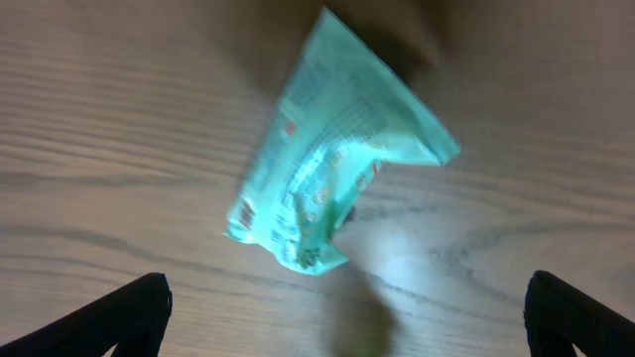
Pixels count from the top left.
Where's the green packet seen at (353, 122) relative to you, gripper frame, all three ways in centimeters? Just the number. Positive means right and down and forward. [+1.5, -3.5, +5.7]
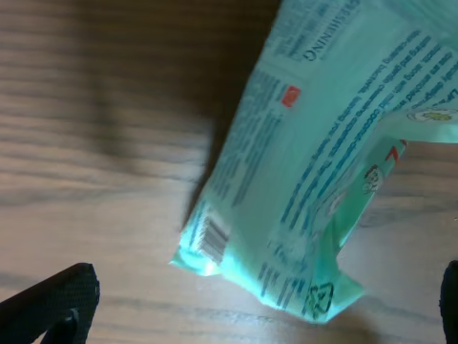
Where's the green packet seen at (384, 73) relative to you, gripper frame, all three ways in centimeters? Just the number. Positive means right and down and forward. [+3.5, -6.1, +0.6]
